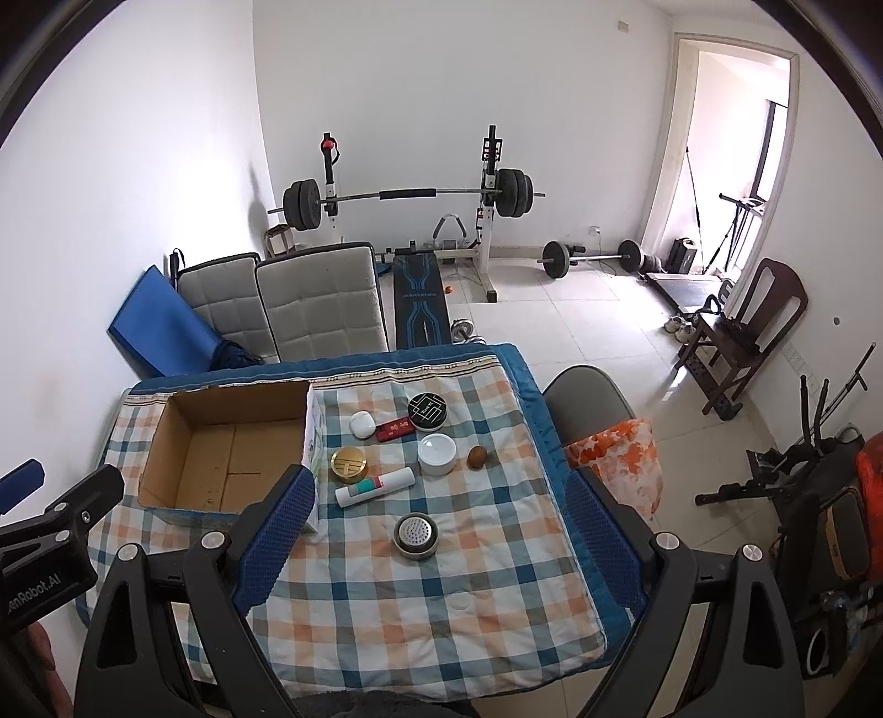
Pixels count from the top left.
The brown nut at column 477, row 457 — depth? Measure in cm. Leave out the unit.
57.5
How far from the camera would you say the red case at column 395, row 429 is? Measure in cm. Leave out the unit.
62.1
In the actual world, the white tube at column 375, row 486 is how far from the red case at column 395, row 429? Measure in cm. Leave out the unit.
12.6
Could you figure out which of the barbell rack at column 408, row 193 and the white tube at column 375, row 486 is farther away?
barbell rack
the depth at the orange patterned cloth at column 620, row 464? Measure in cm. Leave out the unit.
49.7
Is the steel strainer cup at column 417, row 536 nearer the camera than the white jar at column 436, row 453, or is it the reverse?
steel strainer cup
